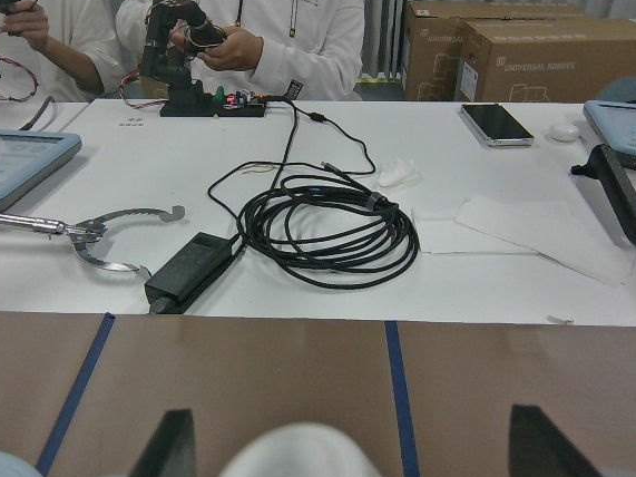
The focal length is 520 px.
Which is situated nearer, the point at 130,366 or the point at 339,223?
the point at 130,366

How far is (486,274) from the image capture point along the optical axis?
604 millimetres

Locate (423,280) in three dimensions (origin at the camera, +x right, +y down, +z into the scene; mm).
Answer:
(122, 48, 598)

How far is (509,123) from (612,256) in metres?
0.37

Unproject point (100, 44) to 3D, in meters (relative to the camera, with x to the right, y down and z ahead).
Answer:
(-0.579, -0.519, 1.367)

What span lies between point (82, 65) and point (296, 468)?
4.107 ft

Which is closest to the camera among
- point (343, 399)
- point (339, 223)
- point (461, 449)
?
point (461, 449)

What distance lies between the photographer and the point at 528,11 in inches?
107.80

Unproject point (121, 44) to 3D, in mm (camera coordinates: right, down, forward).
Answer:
(-532, -528, 1393)

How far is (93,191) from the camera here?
0.75 metres

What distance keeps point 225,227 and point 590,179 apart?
543 mm

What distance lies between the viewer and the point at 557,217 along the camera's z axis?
69.5 cm

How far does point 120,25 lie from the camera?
1.31 meters

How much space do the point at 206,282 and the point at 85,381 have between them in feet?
0.66

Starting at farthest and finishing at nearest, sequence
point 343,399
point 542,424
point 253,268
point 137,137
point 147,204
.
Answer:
1. point 137,137
2. point 147,204
3. point 253,268
4. point 343,399
5. point 542,424

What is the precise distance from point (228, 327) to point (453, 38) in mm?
2607

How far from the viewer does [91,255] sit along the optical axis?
606 mm

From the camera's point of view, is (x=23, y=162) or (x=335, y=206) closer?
(x=335, y=206)

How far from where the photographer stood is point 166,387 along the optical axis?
0.38m

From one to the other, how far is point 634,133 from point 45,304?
0.88m

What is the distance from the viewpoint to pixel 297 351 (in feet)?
1.34

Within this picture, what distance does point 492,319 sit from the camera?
54.7 cm

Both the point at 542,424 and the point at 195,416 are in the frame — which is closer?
the point at 542,424
